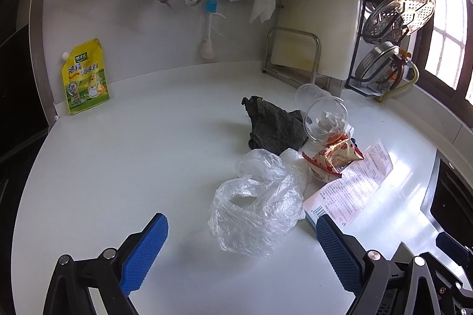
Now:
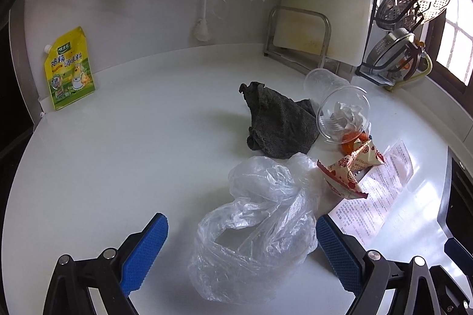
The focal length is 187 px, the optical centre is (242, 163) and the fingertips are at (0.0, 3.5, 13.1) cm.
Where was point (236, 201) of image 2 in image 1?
[241, 177]
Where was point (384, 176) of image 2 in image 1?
[363, 169]
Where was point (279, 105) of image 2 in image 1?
[274, 114]
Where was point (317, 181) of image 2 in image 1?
[303, 168]
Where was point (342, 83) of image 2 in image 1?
[323, 95]
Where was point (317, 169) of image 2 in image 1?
[303, 159]
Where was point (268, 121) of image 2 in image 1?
[265, 127]
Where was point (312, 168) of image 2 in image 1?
[299, 159]
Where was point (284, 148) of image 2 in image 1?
[278, 148]
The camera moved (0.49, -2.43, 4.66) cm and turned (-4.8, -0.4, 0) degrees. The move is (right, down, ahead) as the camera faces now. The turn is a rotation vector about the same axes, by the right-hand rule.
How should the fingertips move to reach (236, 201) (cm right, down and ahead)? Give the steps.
Match in image 1: (241, 177)
Lens distortion: small
Without the rotation = (241, 177) rotated by (4.8, 0.4, 0) degrees = (242, 161)
Parallax in y = 161 - 201 = -40 px
Pixels from centre = 161 - 163 = -2 px
Depth = (focal length × move down - pixels from centre × move ahead) / parallax = (187 × (-2.43) - (-2) × 4.66) / (-40) = (-454.41 - (-9.32)) / (-40) = -445.09 / (-40) = 11.1 cm
Right of the camera = (x - centre x) × depth / focal length = (236 - 242) × 11.1 / 187 = -0.4 cm
Down from the camera = (y - centre y) × depth / focal length = (201 - 163) × 11.1 / 187 = 2.3 cm
Offset = (right, down, depth) - fingertips = (-0.4, 2.3, 11.1) - (0.0, 3.5, 13.1) = (-0.4, -1.2, -2.0) cm
Between the fingers? maybe
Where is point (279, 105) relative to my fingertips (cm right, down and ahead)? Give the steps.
Match in image 1: (274, 114)
Lens distortion: small
Without the rotation = (274, 114) rotated by (4.8, 0.4, 0) degrees = (276, 97)
Parallax in y = 97 - 105 = -8 px, too small to triangulate
Depth by eye ≈ 20.4 cm
Right of the camera ≈ 4.3 cm
Down from the camera ≈ -6.6 cm
Offset = (right, down, depth) - fingertips = (4.3, -6.6, 20.4) - (0.0, 3.5, 13.1) = (4.3, -10.1, 7.3) cm
Between the fingers? no
